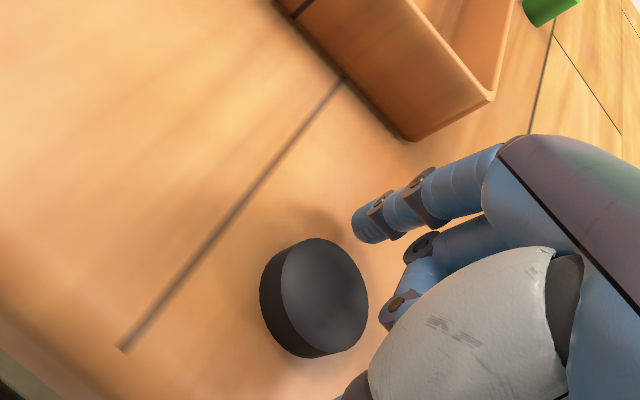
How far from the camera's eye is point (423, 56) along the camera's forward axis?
0.211m

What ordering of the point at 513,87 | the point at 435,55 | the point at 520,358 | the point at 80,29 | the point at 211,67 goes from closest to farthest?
1. the point at 520,358
2. the point at 80,29
3. the point at 211,67
4. the point at 435,55
5. the point at 513,87

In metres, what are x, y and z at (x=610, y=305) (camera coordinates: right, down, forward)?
(0.035, 0.013, 0.065)

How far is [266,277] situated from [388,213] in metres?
0.042

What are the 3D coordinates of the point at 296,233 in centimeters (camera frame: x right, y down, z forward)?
(-0.8, 1.1, 18.1)

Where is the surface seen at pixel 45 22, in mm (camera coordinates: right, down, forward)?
(-76, -49, 147)

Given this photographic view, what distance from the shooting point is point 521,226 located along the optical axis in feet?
0.307

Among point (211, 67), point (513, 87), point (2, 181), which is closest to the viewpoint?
point (2, 181)

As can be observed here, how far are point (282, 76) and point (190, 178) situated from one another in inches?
2.59

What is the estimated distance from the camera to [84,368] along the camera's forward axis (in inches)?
5.15

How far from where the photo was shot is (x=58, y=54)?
0.479ft

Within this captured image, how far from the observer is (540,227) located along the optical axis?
88 mm

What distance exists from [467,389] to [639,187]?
0.040m

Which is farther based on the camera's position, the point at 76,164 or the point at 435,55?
the point at 435,55

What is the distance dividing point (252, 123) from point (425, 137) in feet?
0.296

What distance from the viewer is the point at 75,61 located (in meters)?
0.149

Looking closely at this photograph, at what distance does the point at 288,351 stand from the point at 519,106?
0.264 metres

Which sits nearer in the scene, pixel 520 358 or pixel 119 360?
pixel 520 358

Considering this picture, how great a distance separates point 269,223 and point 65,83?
7.2cm

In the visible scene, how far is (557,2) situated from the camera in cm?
42.0

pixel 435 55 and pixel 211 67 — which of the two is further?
pixel 435 55

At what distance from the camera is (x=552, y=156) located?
9.9cm

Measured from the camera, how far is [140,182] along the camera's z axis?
14.8cm
